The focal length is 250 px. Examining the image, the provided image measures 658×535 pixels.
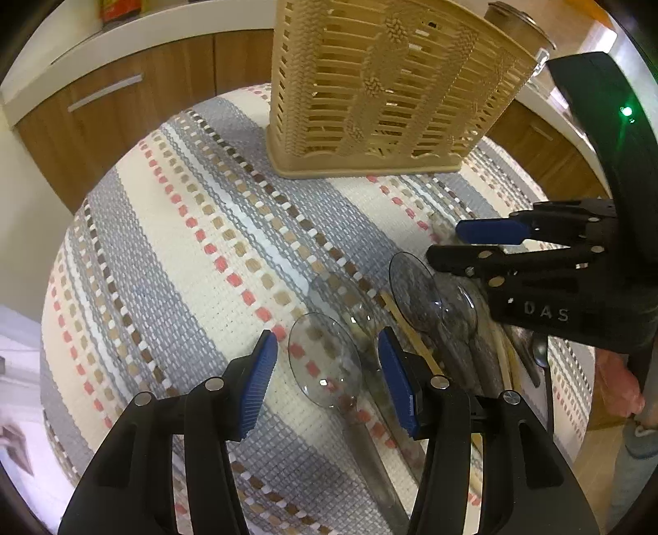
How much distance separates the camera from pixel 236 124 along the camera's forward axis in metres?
0.18

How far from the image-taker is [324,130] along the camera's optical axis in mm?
138

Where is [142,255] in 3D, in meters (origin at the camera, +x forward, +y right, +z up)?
(0.127, -0.117, 0.011)

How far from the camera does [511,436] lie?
1.81 inches

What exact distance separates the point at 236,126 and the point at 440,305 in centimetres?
21.4

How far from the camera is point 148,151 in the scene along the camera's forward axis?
0.513 ft

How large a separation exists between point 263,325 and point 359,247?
0.07 m

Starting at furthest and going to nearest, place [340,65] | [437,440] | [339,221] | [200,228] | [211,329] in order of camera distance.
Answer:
1. [339,221]
2. [200,228]
3. [211,329]
4. [340,65]
5. [437,440]

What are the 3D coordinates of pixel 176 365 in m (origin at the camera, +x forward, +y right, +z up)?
(0.110, -0.081, -0.049)

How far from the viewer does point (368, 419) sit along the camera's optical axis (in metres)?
0.12

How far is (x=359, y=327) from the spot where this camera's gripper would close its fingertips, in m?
0.02

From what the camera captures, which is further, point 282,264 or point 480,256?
point 282,264

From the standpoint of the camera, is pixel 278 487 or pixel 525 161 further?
pixel 525 161

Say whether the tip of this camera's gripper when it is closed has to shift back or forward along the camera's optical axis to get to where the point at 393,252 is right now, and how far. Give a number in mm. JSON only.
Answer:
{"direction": "forward", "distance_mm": 31}

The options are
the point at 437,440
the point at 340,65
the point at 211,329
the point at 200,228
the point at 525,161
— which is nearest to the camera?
the point at 437,440

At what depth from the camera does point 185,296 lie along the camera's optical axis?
125mm

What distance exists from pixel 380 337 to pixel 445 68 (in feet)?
0.51

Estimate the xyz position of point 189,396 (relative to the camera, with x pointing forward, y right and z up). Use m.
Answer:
(0.066, -0.046, -0.040)

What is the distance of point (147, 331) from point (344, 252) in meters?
0.13

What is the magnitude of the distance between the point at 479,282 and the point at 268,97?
257mm

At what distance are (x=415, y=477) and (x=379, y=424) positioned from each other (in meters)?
0.05

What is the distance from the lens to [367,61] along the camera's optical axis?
94mm

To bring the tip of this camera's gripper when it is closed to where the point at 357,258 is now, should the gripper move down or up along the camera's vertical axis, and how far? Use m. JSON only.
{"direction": "up", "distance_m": 0.044}

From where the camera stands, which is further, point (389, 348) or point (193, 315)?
point (193, 315)

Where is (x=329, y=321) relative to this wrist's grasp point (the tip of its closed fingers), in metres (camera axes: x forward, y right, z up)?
(0.006, 0.001, 0.008)

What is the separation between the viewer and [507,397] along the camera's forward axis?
0.06 m

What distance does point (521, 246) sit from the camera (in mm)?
196
